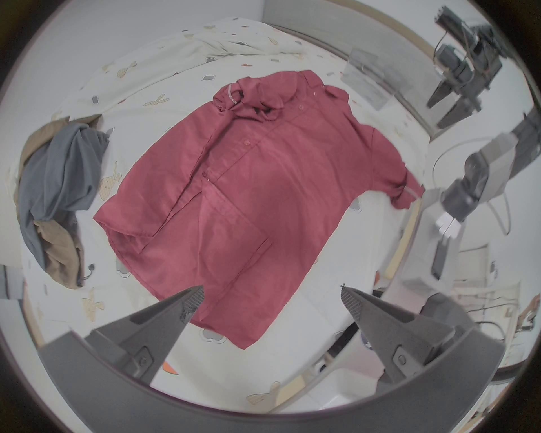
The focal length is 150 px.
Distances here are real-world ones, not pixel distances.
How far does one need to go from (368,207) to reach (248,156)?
271 mm

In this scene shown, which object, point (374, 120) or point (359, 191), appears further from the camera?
point (374, 120)

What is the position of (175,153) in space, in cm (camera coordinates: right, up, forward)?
(-18.0, 12.2, 23.4)

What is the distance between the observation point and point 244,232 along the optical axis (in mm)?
220

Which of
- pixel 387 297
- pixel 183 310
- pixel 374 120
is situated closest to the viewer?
pixel 183 310

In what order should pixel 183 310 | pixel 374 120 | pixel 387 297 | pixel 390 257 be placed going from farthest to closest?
pixel 374 120
pixel 390 257
pixel 387 297
pixel 183 310

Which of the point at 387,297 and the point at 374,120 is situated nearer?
the point at 387,297

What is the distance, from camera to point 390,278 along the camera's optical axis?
25.4 centimetres

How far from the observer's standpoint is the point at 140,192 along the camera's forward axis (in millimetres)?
206

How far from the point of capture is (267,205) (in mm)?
235

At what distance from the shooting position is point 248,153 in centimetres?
25.8

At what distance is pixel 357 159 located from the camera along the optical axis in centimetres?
29.1

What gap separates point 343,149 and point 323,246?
0.221 m

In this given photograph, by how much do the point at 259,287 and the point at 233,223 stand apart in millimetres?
105

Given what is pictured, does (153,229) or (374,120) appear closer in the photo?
(153,229)

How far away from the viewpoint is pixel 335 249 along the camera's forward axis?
0.245 m

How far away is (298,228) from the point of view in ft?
0.767

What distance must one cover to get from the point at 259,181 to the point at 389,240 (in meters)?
0.312

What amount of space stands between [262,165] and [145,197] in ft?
0.713

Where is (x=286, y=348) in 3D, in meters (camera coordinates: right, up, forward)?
(0.026, -0.217, 0.191)

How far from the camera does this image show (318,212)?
246 mm

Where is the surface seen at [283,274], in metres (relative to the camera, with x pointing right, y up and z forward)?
(0.021, -0.087, 0.214)

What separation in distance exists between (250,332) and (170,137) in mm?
386
